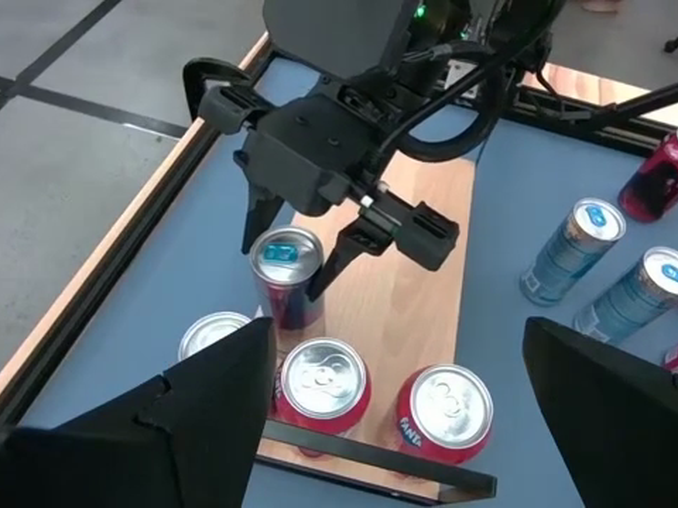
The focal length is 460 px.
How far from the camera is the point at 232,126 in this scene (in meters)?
0.286

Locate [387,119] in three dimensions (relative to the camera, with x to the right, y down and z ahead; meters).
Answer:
(0.028, -0.077, 0.262)

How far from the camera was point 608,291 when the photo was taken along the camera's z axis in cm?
46.2

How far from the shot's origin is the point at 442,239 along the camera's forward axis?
0.869 feet

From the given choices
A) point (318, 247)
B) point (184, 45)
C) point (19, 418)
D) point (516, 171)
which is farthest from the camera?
point (184, 45)

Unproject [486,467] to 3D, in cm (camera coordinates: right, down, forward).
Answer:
(13.8, 20.0, 41.8)

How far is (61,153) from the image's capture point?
1.724 metres

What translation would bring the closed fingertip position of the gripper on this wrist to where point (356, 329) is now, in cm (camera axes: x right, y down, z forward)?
(0.3, 5.3, 33.2)

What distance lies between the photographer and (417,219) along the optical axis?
0.885 ft

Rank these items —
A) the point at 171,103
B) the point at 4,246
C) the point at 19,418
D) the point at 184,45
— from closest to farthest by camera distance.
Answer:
the point at 19,418 < the point at 4,246 < the point at 171,103 < the point at 184,45

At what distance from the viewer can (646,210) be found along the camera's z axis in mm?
589

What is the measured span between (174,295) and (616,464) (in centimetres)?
47.7

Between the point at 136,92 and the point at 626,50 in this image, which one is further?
the point at 626,50

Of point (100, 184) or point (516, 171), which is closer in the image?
point (516, 171)

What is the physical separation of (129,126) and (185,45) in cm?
59.3

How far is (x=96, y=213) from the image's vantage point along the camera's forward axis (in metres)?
1.578

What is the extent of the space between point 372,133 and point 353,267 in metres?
0.237

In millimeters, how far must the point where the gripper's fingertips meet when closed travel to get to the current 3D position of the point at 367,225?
172

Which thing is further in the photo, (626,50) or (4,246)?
(626,50)

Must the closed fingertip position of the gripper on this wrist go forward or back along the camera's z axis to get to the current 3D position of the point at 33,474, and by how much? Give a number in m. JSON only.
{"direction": "back", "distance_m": 0.070}

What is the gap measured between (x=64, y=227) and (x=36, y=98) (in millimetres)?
719

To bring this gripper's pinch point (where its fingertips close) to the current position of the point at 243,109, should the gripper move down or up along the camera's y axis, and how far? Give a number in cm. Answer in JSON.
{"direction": "up", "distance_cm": 10.9}

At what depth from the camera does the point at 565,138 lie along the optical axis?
0.701 meters

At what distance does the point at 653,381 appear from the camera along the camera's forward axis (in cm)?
6.9

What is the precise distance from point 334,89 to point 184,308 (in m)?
0.310

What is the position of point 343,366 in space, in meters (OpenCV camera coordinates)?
(0.004, 0.073, 0.299)

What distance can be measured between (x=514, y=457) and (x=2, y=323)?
1.445 metres
